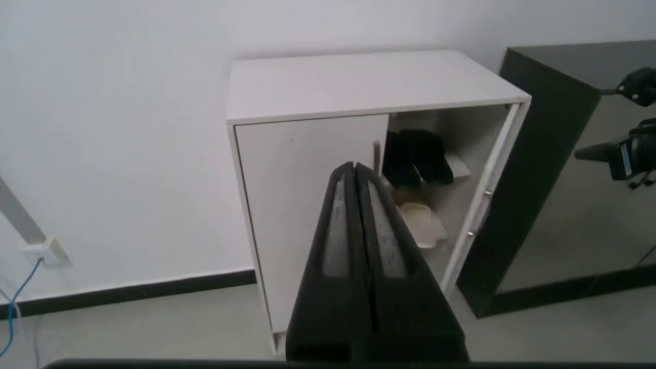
### Please tell me the depth of the spot at (x=408, y=157) as seen from the camera. Report lengths in inches. No need to be exact.
About 29 in.

### The spot at (x=293, y=223) vs the spot at (x=90, y=318): is the first one farther from the camera? Yes or no?
No

### Is it the spot at (x=182, y=175) or the spot at (x=195, y=235) that's closer to the camera?
The spot at (x=182, y=175) is closer.

### Find the distance between the spot at (x=293, y=223) and the spot at (x=134, y=322). Report lengths in inches. No need to be exact.
~28 in

### Depth estimate for the spot at (x=134, y=322), please. Report lengths in inches. No need to be exact.
It's roughly 39 in from the lens.

### Estimate the camera's range to the spot at (x=599, y=265). Report lengths in inches. No need to be exact.
About 37 in from the camera.

### Please determine how far apart the spot at (x=182, y=175) and the spot at (x=195, y=235) are. Report lengths in inches. No need to be exact.
roughly 8 in

